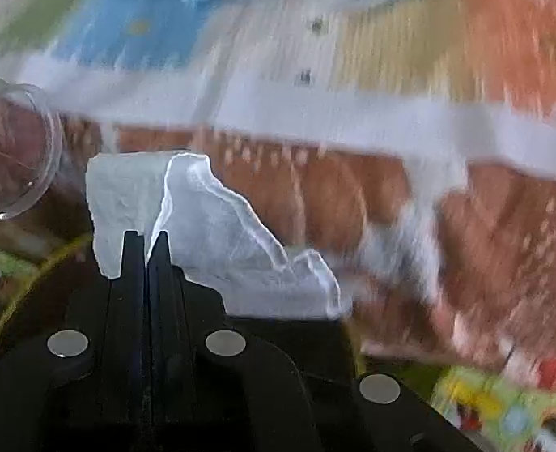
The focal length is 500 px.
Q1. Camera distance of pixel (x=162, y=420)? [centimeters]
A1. Looks like 7.0 cm.

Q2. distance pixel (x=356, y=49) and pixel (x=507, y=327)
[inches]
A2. About 8.6 in, straight-line.

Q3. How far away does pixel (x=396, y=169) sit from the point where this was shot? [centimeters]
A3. Around 28.7 cm.

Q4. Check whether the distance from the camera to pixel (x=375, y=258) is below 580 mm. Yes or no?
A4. Yes.

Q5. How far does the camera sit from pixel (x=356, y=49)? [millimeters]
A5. Looks like 321 mm.

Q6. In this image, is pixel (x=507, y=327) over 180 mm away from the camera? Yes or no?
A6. Yes.

